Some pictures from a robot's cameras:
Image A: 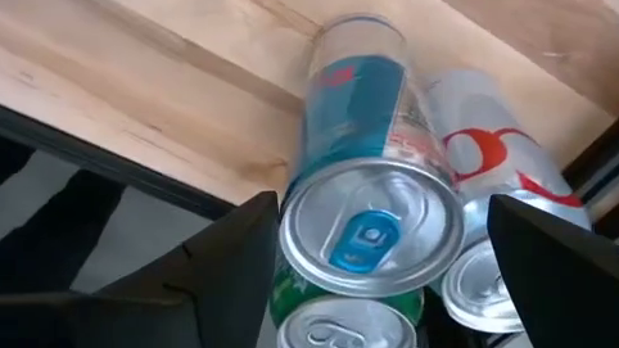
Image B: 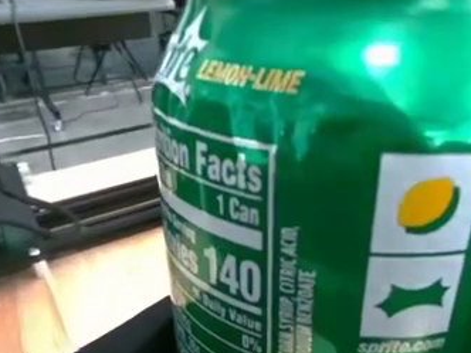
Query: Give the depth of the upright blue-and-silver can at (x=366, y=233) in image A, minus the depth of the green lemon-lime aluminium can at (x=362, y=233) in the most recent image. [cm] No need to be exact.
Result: 6
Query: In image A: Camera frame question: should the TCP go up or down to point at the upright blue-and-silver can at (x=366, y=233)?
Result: down
